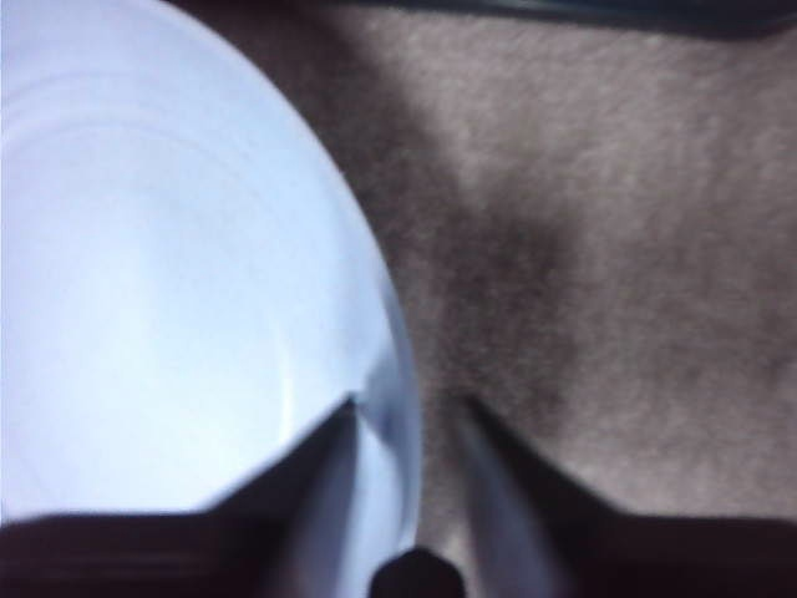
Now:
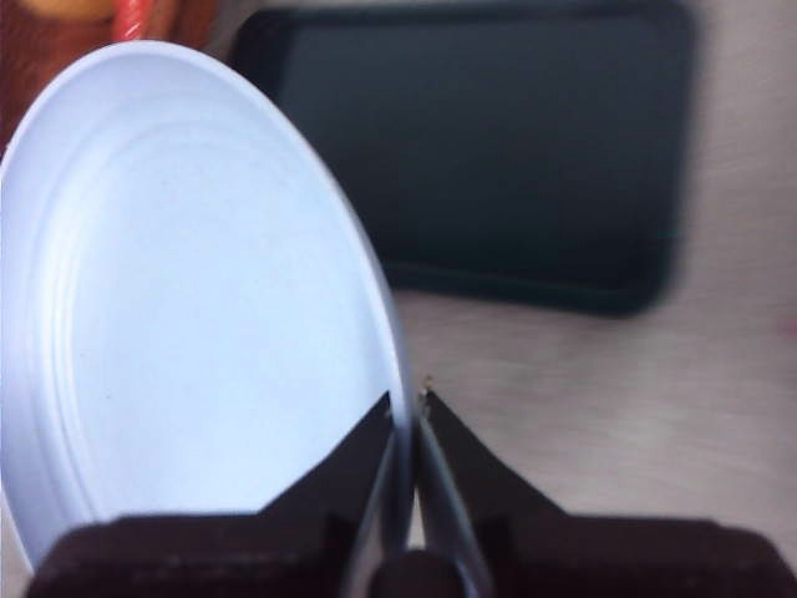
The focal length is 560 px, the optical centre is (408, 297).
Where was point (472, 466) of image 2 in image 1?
on the gripper
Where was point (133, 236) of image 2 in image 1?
out of view
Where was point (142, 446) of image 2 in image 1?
out of view
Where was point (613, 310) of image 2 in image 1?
[722, 19]
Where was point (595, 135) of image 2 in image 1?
out of view
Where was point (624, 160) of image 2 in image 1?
out of view
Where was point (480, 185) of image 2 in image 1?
out of view
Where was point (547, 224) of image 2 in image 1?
out of view
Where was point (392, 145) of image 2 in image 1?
out of view
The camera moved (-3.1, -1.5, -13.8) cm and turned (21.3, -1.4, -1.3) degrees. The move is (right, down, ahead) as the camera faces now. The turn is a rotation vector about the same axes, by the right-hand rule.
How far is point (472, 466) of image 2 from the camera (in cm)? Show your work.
Same point in image 1: it moves with the camera, so can't triangulate
Depth ≈ 9.4 cm
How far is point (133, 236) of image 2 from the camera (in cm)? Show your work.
Same point in image 1: out of view, so can't triangulate
Depth ≈ 18.2 cm
